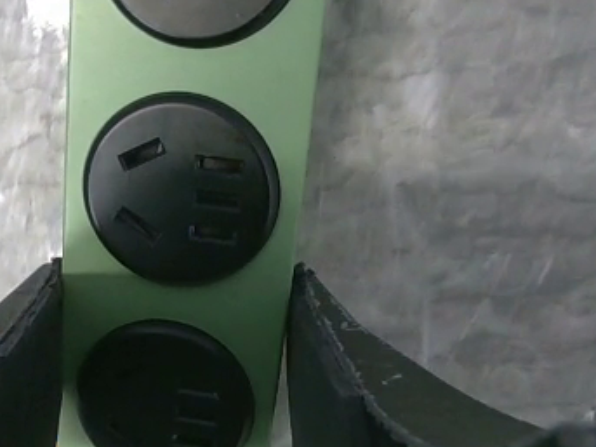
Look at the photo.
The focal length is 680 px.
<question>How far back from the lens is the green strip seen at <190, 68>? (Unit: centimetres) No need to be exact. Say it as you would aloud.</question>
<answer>Eleven centimetres.</answer>
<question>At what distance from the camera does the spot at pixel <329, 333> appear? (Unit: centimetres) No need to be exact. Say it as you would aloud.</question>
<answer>Eleven centimetres.</answer>
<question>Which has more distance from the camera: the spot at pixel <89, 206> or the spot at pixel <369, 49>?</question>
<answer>The spot at pixel <369, 49>.</answer>
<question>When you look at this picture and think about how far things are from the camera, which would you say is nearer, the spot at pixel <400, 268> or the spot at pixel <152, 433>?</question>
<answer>The spot at pixel <152, 433>.</answer>
